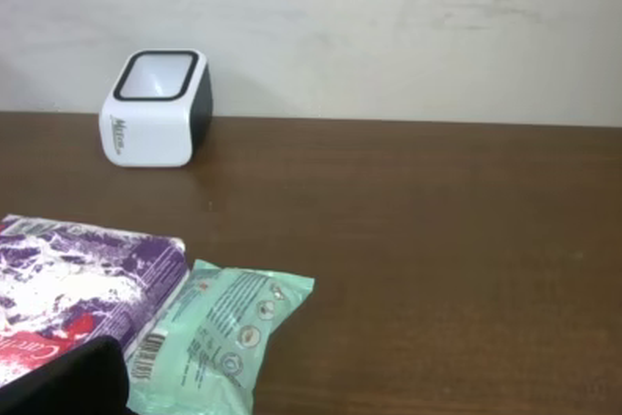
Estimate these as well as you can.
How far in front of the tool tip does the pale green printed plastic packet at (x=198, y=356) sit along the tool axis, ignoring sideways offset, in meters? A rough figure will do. 0.13 m
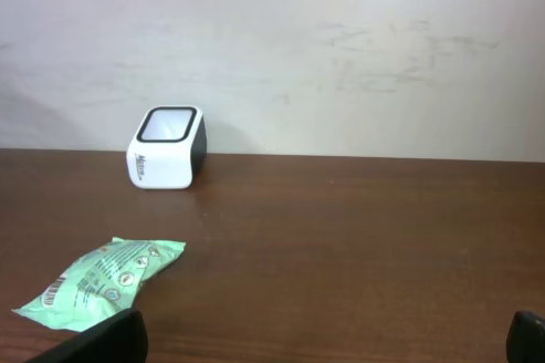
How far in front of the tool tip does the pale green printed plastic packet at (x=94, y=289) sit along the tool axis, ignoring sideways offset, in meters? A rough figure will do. 0.14 m
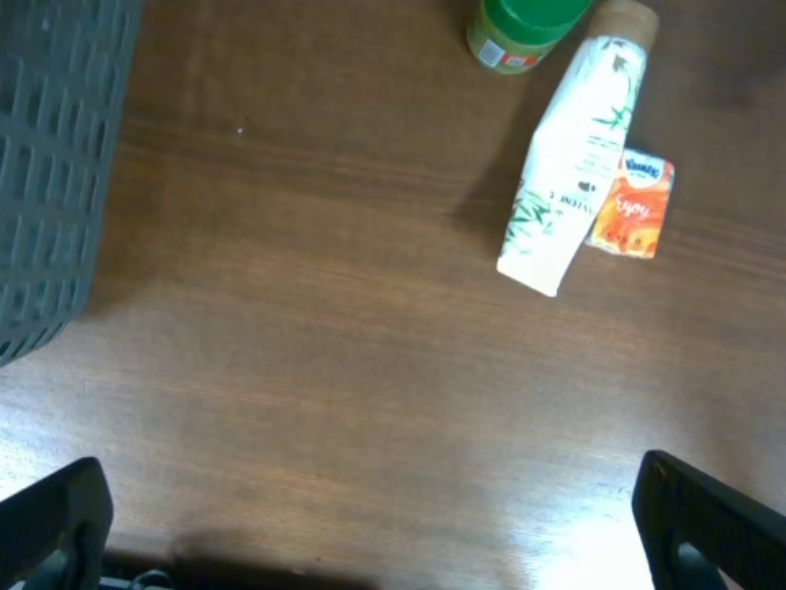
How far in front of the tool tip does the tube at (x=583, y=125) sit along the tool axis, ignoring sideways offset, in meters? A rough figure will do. 0.33 m
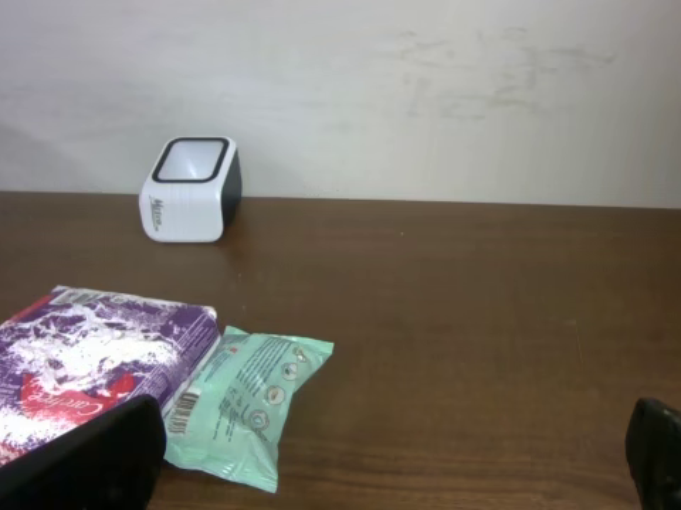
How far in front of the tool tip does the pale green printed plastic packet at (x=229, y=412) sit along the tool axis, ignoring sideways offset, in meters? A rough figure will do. 0.13 m
